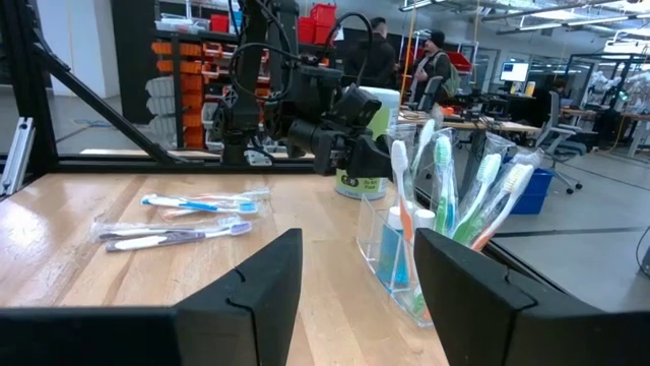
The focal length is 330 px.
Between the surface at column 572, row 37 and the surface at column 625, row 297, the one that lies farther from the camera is the surface at column 572, row 37.
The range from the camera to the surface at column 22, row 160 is 1.9 ft.
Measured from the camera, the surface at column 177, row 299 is 1.1 ft away.
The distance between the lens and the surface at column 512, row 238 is 8.1 ft.
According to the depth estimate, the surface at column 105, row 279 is 1.2 ft from the camera.
